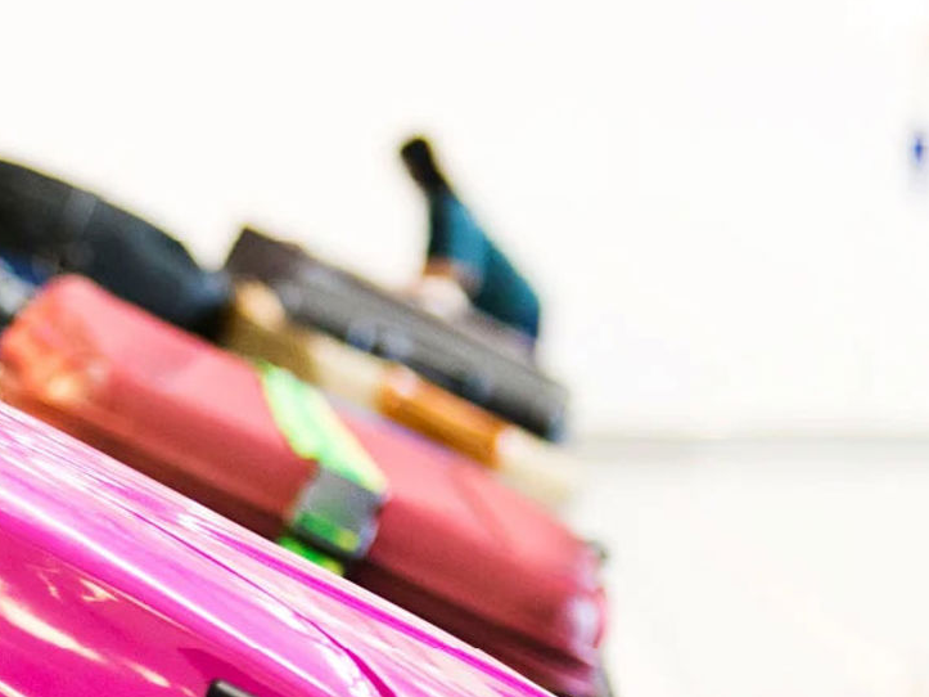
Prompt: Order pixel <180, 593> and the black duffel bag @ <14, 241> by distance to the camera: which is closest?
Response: Pixel <180, 593>.

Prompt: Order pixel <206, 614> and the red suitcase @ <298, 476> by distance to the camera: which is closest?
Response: Pixel <206, 614>.

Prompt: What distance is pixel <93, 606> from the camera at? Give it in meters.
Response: Approximately 1.949 m.

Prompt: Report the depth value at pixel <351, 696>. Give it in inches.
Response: Approximately 76.6 in.

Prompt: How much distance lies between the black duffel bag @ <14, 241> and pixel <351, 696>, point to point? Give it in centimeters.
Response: Approximately 112.6 cm.

